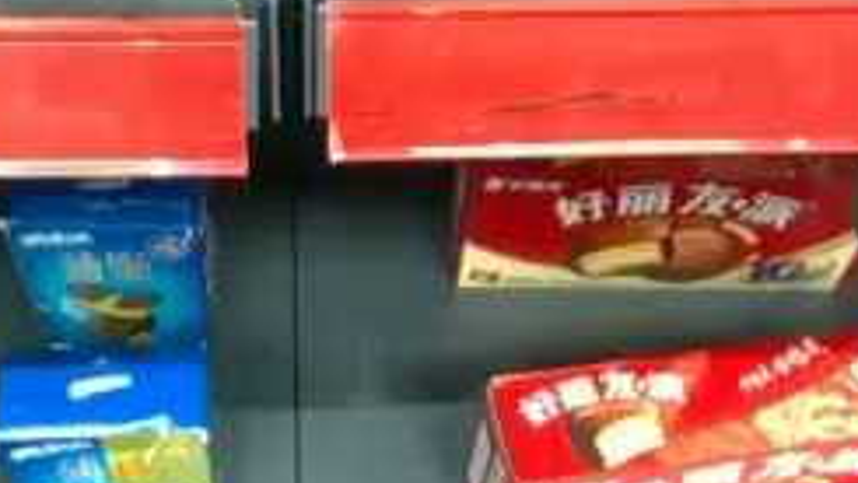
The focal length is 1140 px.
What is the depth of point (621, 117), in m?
0.29
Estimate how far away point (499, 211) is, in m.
0.66
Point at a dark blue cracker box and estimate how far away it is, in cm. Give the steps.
Pixel: (110, 239)
Edges: (19, 266), (208, 266)
Size in the image = 208 − 19 = 189 px
True size ≈ 9.8 cm
Distance = focal length × true size / size in the image = 1140 × 9.8 / 189 = 59.1 cm
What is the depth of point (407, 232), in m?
0.74
